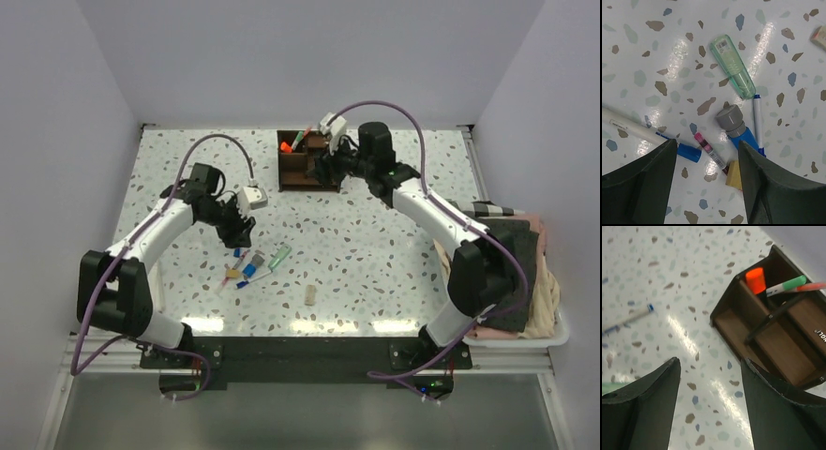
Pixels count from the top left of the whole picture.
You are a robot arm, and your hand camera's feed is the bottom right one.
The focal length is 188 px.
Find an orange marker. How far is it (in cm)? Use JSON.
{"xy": [755, 279], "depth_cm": 27.0}
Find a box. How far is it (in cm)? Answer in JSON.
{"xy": [779, 340], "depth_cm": 29.2}
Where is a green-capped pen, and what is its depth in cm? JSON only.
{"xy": [787, 285], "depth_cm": 26.7}
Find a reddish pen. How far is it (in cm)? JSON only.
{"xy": [815, 286], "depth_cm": 24.1}
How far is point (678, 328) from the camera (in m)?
0.389
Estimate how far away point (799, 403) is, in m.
0.055
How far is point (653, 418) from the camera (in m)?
0.082
